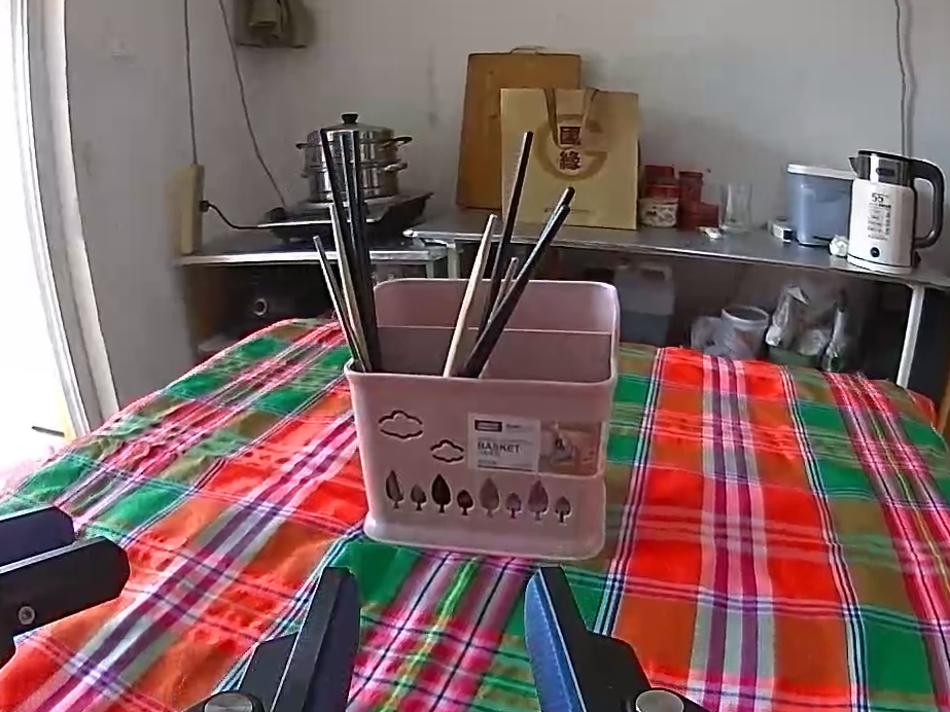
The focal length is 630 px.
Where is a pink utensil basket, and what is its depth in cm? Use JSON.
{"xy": [495, 464], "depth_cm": 34.5}
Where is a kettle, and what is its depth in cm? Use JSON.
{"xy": [884, 241], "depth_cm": 96.8}
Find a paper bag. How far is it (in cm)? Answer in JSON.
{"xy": [587, 134], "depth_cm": 126.9}
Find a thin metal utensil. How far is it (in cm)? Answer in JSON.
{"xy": [501, 311], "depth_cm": 30.3}
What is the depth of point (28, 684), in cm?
26.5
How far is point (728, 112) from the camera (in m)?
1.353
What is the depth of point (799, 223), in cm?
124.1
